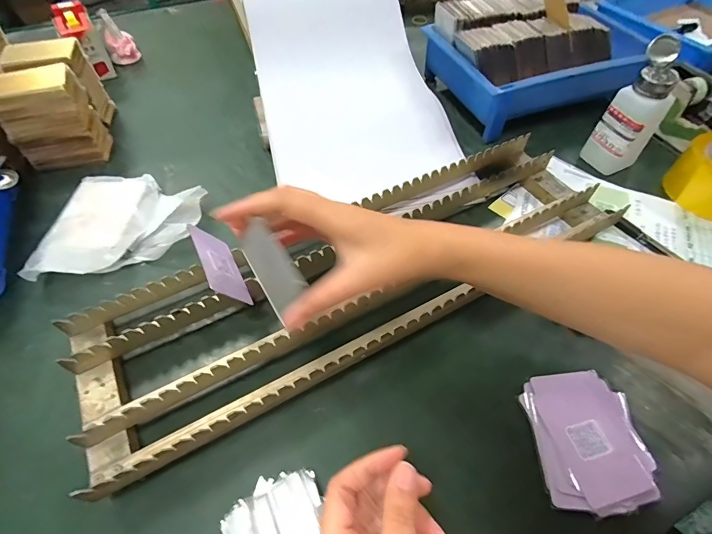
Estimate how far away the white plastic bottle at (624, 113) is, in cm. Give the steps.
Edges: (680, 40), (595, 170)
Real size ≈ 19.4 cm
Size in the image = √((680 - 595)² + (170 - 40)²) = 155 px
Focal length ≈ 380 px
Distance = focal length · real size / size in the image = 380 · 19.4 / 155 = 47.6 cm
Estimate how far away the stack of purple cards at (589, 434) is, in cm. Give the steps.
Edges: (566, 373), (611, 516)
Real size ≈ 12.4 cm
Size in the image = √((611 - 566)² + (516 - 373)²) = 150 px
Distance = focal length · real size / size in the image = 380 · 12.4 / 150 = 31.4 cm
